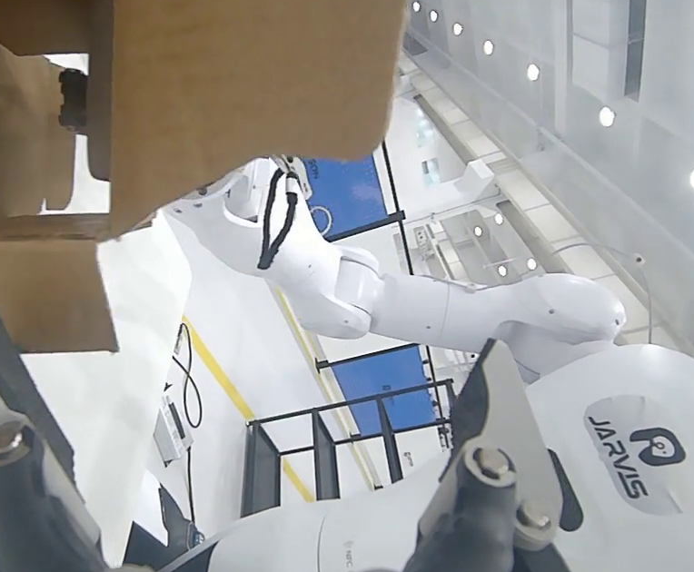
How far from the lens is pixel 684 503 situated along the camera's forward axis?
1.058 feet

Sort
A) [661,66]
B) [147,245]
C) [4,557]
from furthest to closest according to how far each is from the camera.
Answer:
[661,66] > [147,245] > [4,557]

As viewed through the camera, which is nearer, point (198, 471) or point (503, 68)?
point (198, 471)

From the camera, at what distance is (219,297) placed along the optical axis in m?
2.486

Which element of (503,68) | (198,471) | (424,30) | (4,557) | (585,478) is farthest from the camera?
(424,30)

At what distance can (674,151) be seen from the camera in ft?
13.716

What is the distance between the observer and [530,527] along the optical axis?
0.082 m

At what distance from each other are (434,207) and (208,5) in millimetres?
6234

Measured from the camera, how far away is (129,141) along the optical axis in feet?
0.269

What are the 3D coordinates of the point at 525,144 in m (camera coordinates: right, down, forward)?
(2.106, -1.680, 5.782)

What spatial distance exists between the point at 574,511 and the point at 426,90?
687.0 cm

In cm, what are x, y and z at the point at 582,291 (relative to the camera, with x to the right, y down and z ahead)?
(24.8, 0.7, 51.2)

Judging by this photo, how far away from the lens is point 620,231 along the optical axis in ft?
15.997

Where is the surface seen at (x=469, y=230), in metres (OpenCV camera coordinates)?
(1.539, -0.705, 6.042)

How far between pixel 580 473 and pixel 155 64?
41.0 cm

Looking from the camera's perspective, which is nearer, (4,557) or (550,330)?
(4,557)

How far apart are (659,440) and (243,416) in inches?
86.02

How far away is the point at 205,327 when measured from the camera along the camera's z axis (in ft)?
7.152

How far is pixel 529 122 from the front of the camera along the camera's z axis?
18.439 feet

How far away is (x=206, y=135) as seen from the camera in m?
0.076

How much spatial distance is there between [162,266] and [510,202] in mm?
5867

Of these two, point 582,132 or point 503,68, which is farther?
point 503,68

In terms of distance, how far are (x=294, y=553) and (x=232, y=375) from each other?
1923mm
